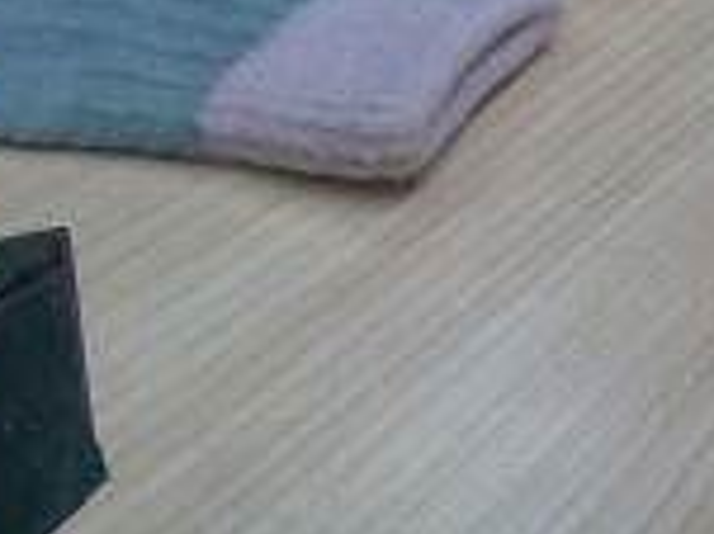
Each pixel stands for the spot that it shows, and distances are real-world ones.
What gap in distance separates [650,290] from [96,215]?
0.11 m

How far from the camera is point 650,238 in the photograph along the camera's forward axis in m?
0.19

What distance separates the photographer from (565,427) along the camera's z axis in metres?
0.16

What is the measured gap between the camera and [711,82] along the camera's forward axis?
0.745ft

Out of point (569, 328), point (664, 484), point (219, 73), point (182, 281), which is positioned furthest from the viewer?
point (219, 73)

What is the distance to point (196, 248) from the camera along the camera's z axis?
20.2 centimetres

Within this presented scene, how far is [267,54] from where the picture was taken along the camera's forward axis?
22.9 cm

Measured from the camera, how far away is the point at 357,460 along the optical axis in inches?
6.25

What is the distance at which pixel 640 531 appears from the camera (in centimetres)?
14.3

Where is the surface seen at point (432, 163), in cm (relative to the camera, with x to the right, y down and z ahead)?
(1.7, -2.2, 21.6)

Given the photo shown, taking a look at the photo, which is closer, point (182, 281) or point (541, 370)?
point (541, 370)

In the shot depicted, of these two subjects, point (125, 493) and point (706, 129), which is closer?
point (125, 493)

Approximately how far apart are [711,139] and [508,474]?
0.320ft

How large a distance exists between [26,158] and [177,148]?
35 mm

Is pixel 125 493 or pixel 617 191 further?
pixel 617 191

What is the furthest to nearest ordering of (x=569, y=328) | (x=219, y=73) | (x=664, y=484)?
(x=219, y=73), (x=569, y=328), (x=664, y=484)

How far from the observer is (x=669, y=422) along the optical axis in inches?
6.16

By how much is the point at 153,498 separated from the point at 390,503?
1.41 inches

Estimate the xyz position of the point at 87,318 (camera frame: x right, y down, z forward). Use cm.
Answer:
(-4.7, 0.9, 19.0)

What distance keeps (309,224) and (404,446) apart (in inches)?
2.36

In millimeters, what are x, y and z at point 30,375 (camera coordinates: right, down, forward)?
(-26, 9, 86)

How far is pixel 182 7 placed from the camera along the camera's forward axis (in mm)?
256

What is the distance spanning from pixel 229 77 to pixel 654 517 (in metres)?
0.13
